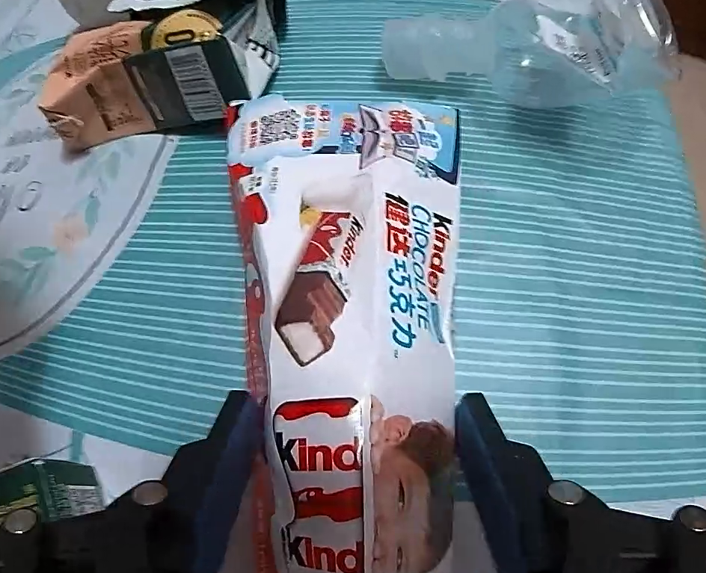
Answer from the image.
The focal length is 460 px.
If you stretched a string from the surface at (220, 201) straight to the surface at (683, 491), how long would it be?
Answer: Estimated: 20.0 cm.
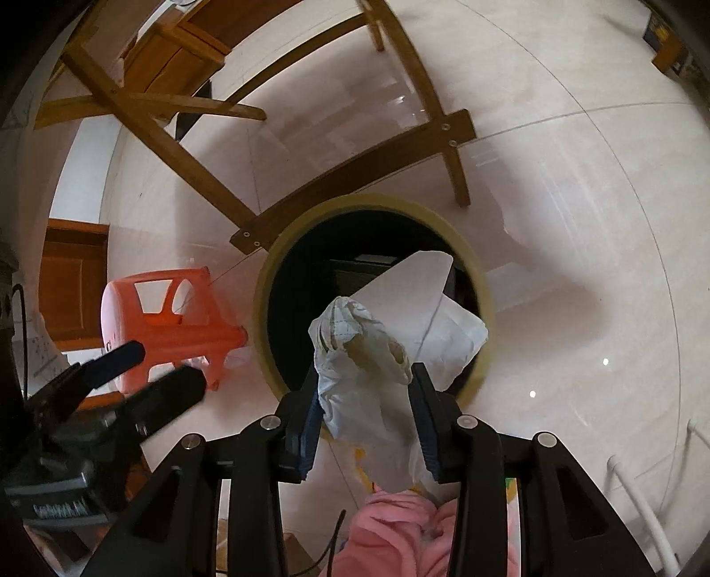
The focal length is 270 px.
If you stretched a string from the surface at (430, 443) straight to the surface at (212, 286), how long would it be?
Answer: Estimated: 77.0 cm.
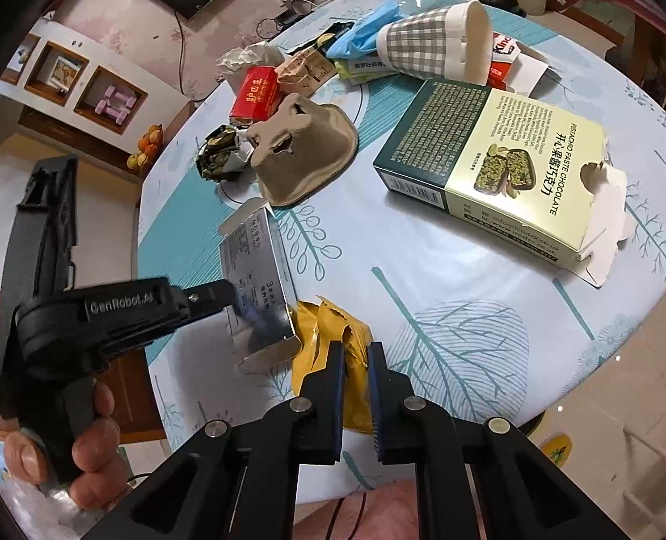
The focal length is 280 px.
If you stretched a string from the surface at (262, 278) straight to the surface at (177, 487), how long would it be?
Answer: Estimated: 14.4 cm.
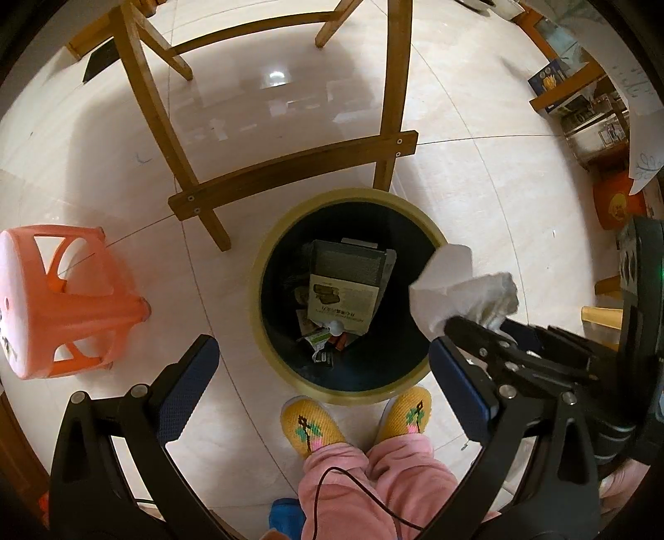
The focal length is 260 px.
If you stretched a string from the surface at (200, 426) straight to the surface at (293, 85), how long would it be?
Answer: Estimated: 92.5 cm.
